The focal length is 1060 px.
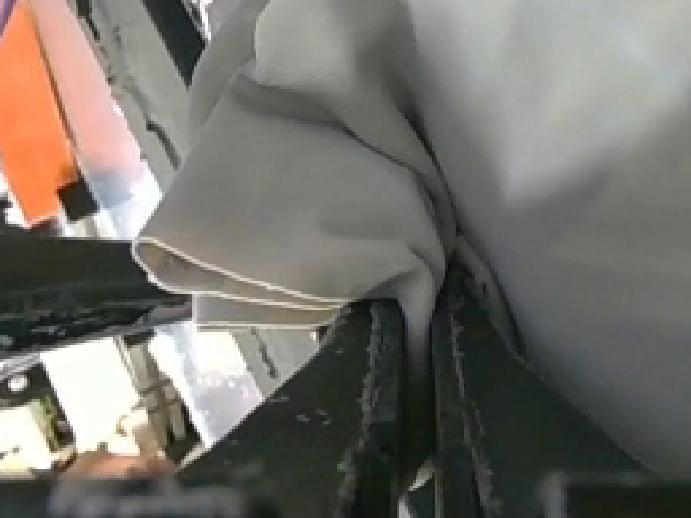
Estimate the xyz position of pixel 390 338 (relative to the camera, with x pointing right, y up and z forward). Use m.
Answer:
(0.005, -0.008, 0.110)

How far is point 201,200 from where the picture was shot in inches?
4.95

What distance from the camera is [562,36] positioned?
0.093 m

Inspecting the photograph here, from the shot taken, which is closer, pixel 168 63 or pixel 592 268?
pixel 592 268

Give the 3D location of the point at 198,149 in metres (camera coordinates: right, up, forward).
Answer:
(-0.018, 0.013, 0.129)

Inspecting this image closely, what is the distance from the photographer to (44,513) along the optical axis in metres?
0.036

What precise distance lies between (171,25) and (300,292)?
0.647 ft

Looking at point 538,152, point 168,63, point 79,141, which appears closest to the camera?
point 538,152

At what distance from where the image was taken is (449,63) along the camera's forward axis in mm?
112

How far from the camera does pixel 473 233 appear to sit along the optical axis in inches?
4.90

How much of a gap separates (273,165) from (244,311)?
0.064 feet

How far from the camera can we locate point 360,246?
0.401ft

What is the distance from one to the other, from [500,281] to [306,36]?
0.120 feet

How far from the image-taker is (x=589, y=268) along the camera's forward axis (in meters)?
0.108

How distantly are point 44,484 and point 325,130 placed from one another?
9.4 cm

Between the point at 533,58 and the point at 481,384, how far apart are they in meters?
0.031

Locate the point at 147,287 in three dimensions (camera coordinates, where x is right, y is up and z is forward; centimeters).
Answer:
(-2.6, -0.3, 14.3)

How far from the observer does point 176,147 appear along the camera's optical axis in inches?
13.75

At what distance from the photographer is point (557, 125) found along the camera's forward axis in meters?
0.101

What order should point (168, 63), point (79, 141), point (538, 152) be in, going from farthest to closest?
point (79, 141)
point (168, 63)
point (538, 152)

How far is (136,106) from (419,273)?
0.270 m

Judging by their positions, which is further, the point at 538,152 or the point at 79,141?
the point at 79,141
